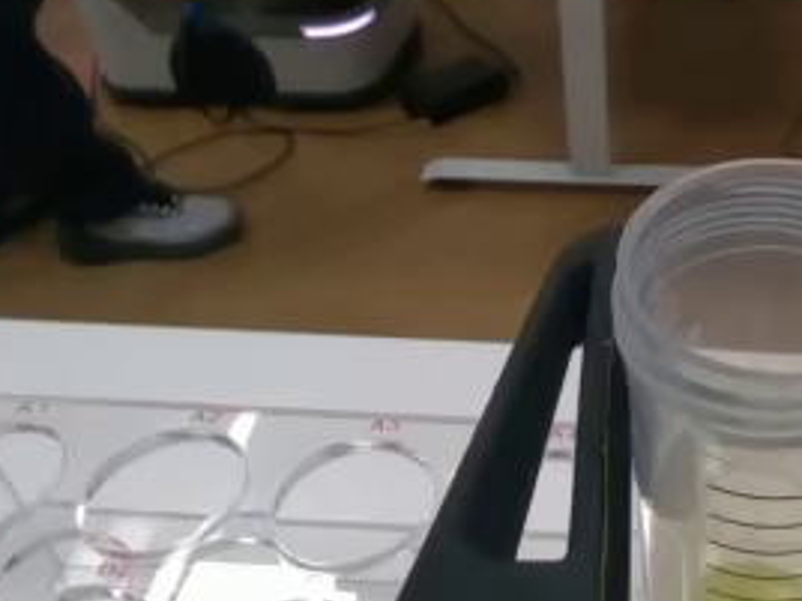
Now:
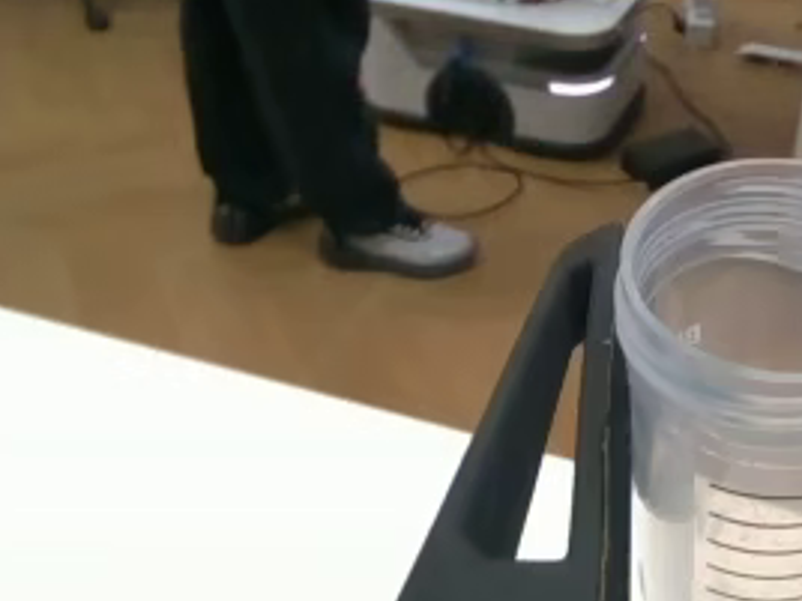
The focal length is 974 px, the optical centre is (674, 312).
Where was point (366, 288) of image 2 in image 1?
[121, 280]
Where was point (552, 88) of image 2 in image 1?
[305, 33]
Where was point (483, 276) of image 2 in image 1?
[257, 246]
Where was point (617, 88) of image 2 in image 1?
[383, 24]
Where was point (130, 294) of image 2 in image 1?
out of view
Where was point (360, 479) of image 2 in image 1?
out of view
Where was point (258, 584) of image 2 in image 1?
out of view
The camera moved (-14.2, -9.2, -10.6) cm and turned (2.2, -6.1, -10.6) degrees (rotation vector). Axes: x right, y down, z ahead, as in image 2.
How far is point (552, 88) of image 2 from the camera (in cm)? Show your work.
In image 1: (305, 33)
Lens distortion: small
With the camera's turn undone = (305, 33) rotated by (-2.2, 6.1, 10.6) degrees = (473, 30)
Parallax in x = 473 - 552 = -79 px
Pixels from centre = 473 - 674 = -201 px
Depth = (focal length * move right - pixels from centre * move ahead) / parallax = (974 * (-14.2) - (-201) * (-10.6)) / (-79) = (-13830.8 - 2130.6) / (-79) = -15961.4 / (-79) = 202.0 cm
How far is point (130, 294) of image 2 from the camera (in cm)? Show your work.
In image 1: out of view, so can't triangulate
Estimated depth ≈ 163.0 cm
